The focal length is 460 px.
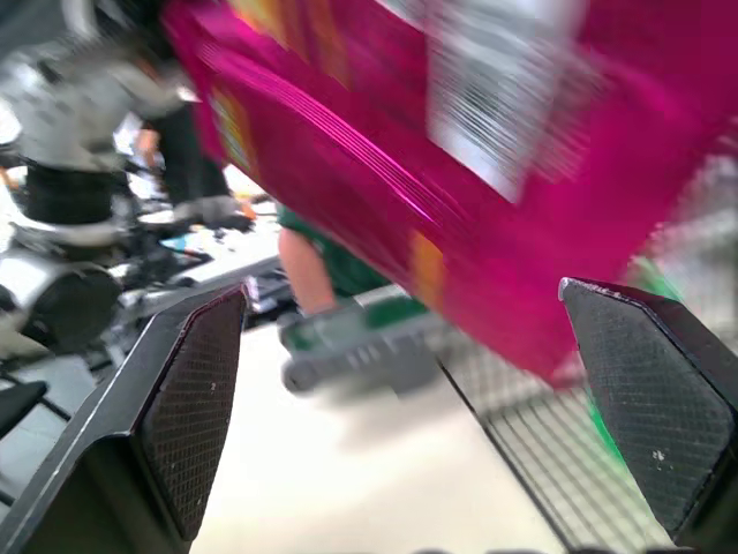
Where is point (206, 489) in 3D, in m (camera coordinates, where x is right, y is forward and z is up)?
(-0.025, 0.074, -0.035)

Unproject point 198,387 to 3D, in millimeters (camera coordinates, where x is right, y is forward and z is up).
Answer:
(-26, 73, -18)

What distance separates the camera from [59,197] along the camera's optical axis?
29.5 cm

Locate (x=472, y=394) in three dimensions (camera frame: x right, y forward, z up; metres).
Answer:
(0.105, 0.431, -0.113)

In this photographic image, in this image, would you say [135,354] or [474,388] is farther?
[474,388]

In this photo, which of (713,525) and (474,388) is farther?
(474,388)

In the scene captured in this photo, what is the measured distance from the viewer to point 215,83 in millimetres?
198

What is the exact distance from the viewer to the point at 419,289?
0.638 feet

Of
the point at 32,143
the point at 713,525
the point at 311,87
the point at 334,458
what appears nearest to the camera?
the point at 713,525

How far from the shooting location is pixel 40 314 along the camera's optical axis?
0.311 metres

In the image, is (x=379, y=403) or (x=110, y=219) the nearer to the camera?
(x=110, y=219)

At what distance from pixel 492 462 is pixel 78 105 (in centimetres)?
36.6

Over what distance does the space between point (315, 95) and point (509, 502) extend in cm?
28.5

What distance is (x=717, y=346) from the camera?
0.065 metres

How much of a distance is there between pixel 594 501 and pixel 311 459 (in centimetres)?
22.1

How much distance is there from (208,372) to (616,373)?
0.239 feet

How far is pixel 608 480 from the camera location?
301 mm

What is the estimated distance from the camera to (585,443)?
337 millimetres

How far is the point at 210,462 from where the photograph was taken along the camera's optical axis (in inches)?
2.98

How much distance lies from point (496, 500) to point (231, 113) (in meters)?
0.292

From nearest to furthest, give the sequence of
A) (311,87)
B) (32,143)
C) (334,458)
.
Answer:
(311,87) < (32,143) < (334,458)

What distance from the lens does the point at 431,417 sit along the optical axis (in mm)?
412

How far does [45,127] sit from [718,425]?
0.331 m
